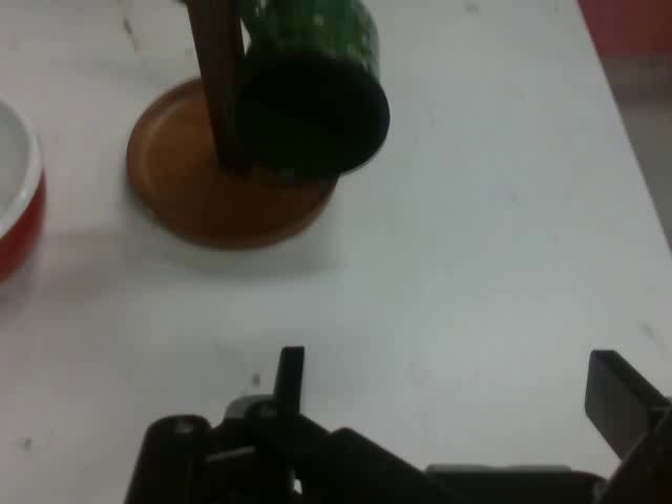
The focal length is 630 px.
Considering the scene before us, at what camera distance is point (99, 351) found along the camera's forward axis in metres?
0.389

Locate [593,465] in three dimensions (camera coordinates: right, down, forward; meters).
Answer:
(0.144, 0.121, 0.360)

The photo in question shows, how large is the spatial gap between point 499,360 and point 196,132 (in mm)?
258

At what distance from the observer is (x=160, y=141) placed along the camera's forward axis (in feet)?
1.474

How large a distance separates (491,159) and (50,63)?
34.9 cm

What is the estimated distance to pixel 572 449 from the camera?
364 millimetres

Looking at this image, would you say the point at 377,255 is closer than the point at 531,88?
Yes

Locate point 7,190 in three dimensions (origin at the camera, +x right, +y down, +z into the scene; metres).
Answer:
(-0.215, -0.040, 0.420)

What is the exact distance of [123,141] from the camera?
0.467 m

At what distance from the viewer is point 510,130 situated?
0.477 meters

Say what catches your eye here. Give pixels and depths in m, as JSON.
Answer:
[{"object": "green mug", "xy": [310, 100], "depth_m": 0.388}, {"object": "red bowl", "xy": [16, 201], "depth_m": 0.387}]

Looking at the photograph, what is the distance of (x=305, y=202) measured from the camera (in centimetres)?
42.8

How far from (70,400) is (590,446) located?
0.986ft

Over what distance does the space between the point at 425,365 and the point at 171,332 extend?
0.158 metres

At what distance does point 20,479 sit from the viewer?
0.352 metres

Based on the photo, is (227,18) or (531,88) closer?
(227,18)

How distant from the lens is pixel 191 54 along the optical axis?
512mm

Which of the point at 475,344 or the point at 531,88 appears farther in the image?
the point at 531,88
